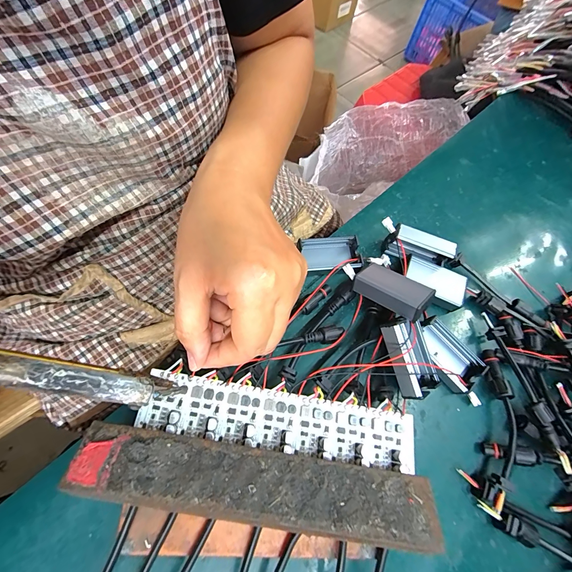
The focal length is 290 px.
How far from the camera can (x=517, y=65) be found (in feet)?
1.244

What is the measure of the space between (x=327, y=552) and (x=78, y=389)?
162 millimetres

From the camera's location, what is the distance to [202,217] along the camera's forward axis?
164 millimetres

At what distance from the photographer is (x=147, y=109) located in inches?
6.70

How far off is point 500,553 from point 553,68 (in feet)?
1.684

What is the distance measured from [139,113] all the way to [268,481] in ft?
0.724

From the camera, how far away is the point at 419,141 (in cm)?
58.1

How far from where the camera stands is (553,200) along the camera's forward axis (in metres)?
0.317

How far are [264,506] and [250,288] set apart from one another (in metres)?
0.109

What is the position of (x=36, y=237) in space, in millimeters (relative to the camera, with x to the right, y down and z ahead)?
(-155, -30, 175)

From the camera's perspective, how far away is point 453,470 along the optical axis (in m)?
0.209

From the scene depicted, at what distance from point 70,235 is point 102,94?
89 mm

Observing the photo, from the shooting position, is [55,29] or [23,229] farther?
[23,229]

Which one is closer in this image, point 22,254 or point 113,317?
point 22,254

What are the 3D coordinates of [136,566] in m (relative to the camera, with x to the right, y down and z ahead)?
(-0.087, 0.162, 0.171)

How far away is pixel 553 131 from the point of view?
1.215ft

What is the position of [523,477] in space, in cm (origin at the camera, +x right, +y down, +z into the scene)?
(16.4, 13.2, 21.1)

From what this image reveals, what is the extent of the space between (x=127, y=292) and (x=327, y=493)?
20.3 centimetres

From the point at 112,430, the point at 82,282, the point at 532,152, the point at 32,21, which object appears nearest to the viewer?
the point at 32,21

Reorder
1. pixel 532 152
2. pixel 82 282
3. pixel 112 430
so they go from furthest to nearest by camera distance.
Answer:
pixel 532 152 > pixel 82 282 > pixel 112 430

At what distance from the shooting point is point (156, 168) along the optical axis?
19.9 cm

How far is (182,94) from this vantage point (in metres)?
0.177

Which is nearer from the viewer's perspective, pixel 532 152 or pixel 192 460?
pixel 192 460
